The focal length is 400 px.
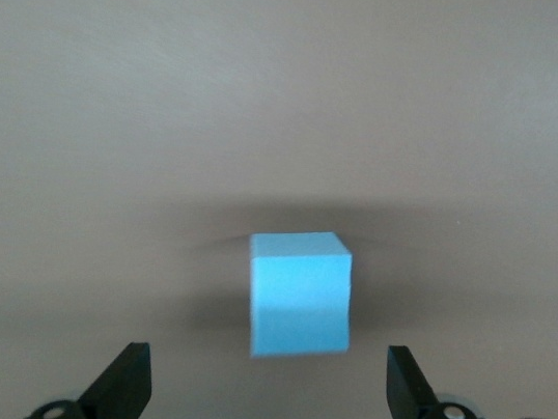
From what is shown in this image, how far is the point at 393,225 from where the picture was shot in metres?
0.273

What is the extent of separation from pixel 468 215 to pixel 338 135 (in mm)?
108

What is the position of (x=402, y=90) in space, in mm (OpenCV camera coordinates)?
(81, -78, 257)

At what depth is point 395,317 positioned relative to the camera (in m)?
0.286

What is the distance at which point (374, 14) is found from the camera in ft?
0.808

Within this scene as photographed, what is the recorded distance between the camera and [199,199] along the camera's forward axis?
261 mm

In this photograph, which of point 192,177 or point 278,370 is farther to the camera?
point 278,370

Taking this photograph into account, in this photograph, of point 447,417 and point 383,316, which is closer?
point 447,417

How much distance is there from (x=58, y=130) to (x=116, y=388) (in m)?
0.184

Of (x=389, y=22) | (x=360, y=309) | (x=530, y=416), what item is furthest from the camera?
(x=530, y=416)

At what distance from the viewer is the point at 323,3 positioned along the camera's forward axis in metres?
0.244

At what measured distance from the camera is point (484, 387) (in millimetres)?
299

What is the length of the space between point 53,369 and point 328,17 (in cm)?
29.3

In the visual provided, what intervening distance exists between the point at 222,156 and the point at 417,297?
16.8 centimetres

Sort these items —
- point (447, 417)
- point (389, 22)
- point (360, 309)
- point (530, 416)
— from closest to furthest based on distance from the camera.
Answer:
point (447, 417) < point (389, 22) < point (360, 309) < point (530, 416)

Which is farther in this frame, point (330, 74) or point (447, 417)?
point (330, 74)

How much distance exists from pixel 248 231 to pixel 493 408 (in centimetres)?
23.3

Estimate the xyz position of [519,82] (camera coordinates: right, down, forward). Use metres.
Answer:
(0.162, -0.086, 0.261)

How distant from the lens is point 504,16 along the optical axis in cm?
25.1

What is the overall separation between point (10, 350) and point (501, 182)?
350 millimetres

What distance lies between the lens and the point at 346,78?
0.830 feet

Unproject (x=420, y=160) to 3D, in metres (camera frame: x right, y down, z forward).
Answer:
(0.095, -0.033, 0.266)

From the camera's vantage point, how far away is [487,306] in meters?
0.289
